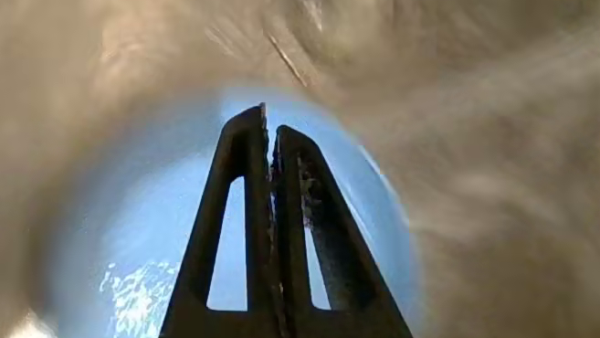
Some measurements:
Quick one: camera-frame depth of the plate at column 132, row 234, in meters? 0.280
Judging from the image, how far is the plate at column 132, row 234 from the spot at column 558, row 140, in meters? 0.311
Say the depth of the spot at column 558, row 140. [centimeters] 44.7
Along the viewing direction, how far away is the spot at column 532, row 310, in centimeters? 42.1
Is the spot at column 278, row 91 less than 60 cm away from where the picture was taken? yes
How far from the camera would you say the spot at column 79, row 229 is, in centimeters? 27.0
